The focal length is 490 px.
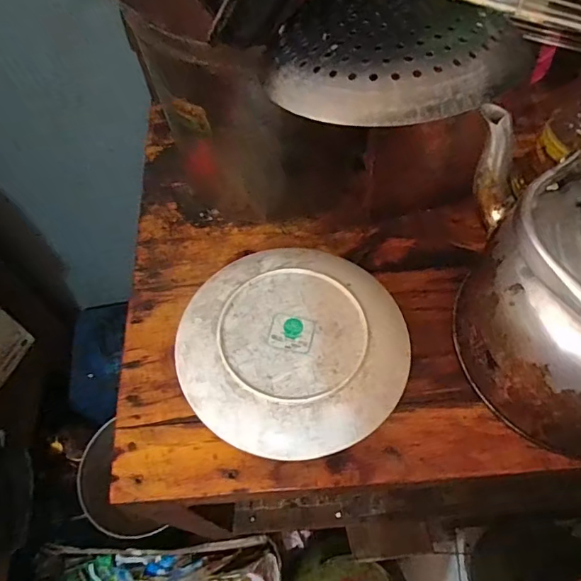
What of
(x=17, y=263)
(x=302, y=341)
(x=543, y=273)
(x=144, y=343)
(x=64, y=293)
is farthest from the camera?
(x=64, y=293)

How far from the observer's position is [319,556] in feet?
3.379

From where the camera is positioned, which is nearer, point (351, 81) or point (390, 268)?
point (351, 81)

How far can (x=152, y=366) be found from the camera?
46.5cm

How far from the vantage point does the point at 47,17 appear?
655mm

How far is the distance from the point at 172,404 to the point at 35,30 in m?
0.550

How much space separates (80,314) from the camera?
1066 mm

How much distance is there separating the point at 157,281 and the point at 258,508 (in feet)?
1.496

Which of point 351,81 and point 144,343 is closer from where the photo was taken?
point 351,81

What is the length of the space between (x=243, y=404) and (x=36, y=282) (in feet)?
2.431

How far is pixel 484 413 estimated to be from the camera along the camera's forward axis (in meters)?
0.435

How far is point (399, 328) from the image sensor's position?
0.424 metres

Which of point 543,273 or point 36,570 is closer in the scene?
point 543,273

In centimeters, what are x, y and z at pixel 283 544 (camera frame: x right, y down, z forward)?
(-1.6, 54.2, 104.2)

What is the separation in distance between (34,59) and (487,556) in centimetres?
120.7

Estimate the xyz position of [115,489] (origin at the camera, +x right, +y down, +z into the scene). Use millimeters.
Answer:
(-146, 166, 408)

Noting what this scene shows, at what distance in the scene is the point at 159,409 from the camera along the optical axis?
1.460 feet

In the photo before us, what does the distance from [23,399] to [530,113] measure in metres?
0.990

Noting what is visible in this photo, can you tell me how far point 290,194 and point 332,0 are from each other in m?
0.255

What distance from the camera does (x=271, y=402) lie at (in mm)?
374

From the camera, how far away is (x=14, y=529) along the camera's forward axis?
2.748 ft

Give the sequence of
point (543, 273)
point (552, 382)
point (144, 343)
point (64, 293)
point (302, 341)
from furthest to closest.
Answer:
point (64, 293), point (144, 343), point (302, 341), point (552, 382), point (543, 273)

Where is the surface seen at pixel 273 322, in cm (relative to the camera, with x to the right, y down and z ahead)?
(-1.5, 2.7, 41.3)
